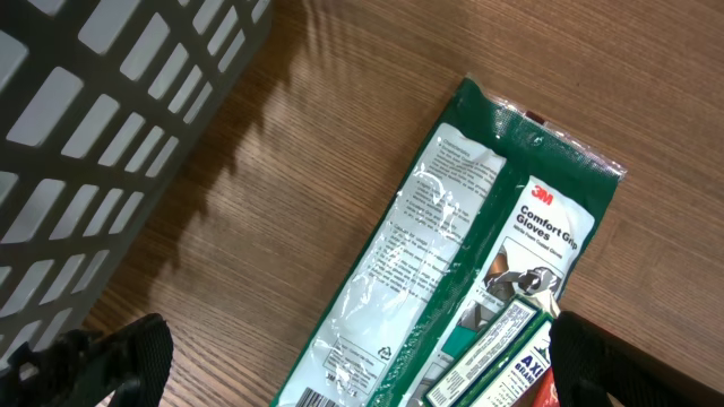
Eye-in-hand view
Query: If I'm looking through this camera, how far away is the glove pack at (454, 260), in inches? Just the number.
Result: 9.3
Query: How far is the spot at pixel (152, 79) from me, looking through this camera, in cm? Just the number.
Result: 15.6
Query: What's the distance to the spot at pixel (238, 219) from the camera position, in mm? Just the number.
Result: 255
